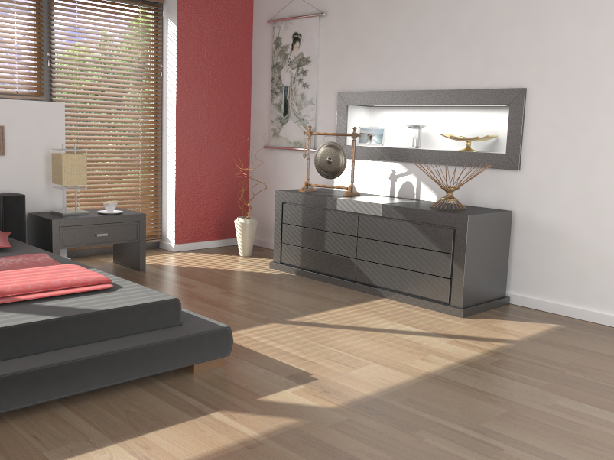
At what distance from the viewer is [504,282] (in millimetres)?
4329

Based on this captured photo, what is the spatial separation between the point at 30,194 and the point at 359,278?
238 centimetres

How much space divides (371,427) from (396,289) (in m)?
1.96

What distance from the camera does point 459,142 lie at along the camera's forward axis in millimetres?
4894

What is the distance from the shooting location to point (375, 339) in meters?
3.52

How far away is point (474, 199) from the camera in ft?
14.9

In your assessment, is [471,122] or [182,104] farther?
[182,104]

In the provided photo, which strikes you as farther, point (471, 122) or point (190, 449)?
point (471, 122)

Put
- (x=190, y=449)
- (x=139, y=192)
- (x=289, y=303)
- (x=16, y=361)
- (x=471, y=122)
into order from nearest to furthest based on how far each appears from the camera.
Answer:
(x=190, y=449)
(x=16, y=361)
(x=289, y=303)
(x=471, y=122)
(x=139, y=192)

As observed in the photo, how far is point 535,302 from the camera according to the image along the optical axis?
4265 millimetres

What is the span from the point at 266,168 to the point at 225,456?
407 cm

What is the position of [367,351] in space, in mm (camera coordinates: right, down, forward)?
(295, 596, 3317)

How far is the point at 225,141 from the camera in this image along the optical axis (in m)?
6.00

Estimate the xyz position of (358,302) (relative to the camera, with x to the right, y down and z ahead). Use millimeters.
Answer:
(328, 456, 4283)

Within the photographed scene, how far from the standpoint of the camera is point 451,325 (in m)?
3.83

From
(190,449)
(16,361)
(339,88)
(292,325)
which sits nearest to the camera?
(190,449)

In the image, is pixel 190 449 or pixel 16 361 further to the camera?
pixel 16 361

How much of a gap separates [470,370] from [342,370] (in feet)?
1.94

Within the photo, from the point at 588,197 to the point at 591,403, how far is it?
63.0 inches

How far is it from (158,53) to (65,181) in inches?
62.5

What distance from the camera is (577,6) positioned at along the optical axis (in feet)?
13.0

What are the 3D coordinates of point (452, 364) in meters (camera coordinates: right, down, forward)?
(0.68, 0.63, 3.19)

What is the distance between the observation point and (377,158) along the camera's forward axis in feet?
16.7
